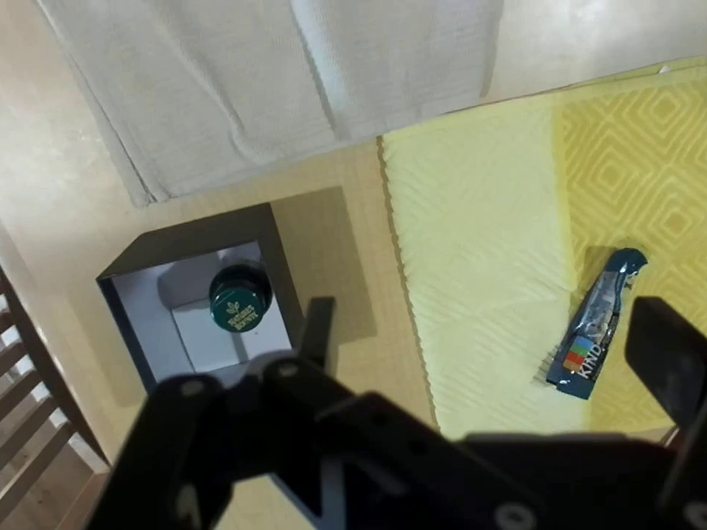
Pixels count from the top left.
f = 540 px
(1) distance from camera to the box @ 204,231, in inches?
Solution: 18.0
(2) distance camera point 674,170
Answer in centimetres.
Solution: 50.7
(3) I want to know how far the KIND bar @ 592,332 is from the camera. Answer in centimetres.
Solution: 53.5
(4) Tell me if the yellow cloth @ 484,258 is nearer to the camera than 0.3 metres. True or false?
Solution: False
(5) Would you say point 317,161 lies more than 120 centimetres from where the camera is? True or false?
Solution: False
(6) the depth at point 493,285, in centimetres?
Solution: 53.3
